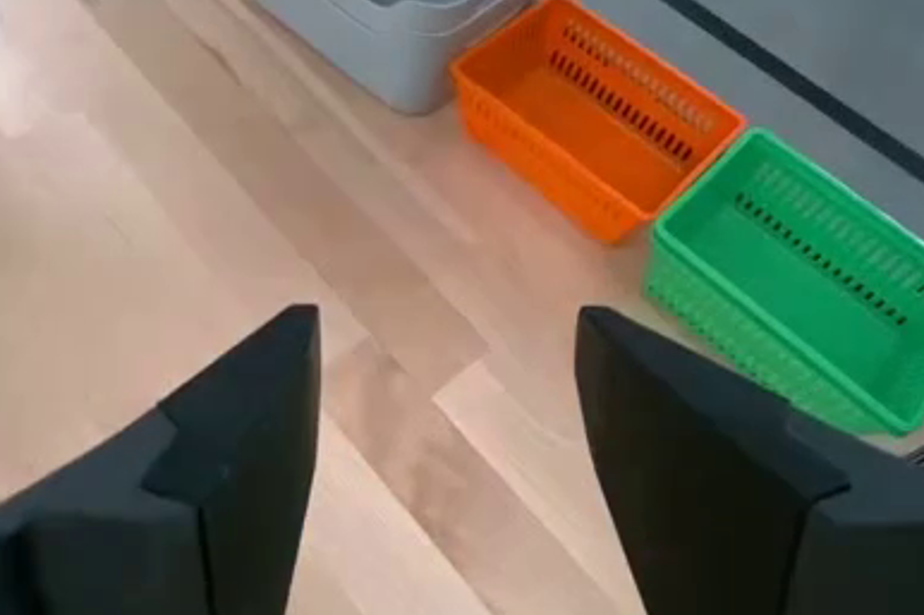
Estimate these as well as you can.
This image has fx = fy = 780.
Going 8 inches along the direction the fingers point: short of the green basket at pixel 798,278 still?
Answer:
Yes.
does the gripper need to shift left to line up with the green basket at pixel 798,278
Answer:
No.
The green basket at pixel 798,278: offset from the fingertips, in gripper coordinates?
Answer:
9.2 inches right / 5.8 inches down / 12.8 inches forward.
